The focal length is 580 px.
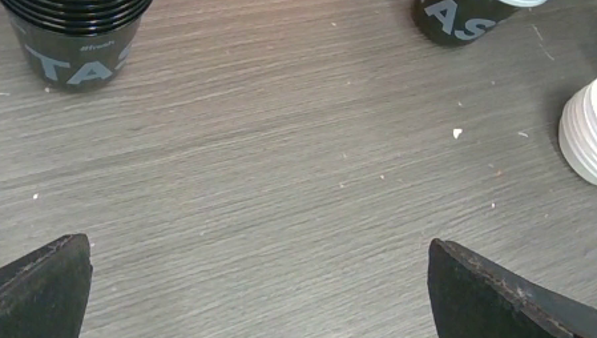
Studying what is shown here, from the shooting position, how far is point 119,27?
0.292 m

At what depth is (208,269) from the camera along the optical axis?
36.3 centimetres

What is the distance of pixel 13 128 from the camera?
0.351 meters

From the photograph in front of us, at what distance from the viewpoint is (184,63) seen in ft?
1.340

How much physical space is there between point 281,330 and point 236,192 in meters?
0.095

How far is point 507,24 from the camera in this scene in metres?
0.533

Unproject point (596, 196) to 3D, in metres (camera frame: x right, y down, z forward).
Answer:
(0.250, 0.023, 0.496)

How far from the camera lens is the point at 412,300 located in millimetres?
404

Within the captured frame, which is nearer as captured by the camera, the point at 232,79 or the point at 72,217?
the point at 72,217

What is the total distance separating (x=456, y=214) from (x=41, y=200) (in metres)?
0.294

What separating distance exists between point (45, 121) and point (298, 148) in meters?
0.172

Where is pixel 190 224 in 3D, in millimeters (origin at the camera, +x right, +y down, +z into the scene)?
(-70, 36, 369)

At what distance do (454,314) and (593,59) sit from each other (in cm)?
50.9

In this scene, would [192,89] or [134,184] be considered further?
[192,89]

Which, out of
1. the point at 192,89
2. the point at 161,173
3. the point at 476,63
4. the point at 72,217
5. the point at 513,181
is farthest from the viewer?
the point at 476,63

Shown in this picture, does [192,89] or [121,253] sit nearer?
[121,253]

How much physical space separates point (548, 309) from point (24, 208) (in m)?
0.318

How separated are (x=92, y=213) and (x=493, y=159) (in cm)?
31.3

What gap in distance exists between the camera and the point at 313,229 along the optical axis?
1.302 feet

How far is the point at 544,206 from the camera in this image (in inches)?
18.63

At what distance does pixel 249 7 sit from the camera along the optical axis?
1.458ft

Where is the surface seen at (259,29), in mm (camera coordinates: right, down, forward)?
(-30, -106, 440)

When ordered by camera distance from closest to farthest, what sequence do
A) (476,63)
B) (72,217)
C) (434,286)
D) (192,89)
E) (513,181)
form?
(434,286), (72,217), (192,89), (513,181), (476,63)
